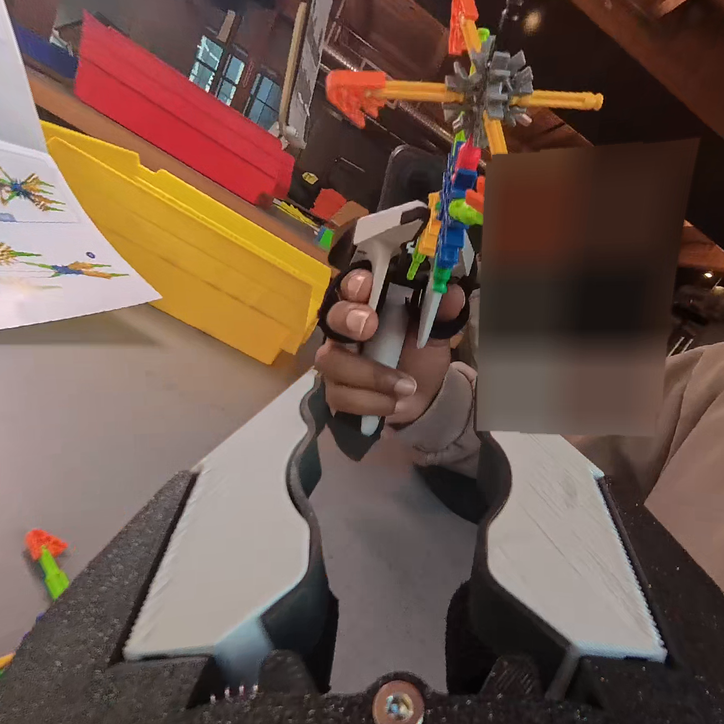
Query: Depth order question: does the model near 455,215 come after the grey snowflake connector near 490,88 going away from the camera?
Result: Yep
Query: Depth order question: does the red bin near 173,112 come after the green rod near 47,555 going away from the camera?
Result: Yep
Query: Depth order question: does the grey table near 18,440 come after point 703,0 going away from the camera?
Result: Nope
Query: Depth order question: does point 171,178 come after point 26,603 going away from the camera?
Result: Yep
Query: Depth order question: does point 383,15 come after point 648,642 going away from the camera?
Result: Yep
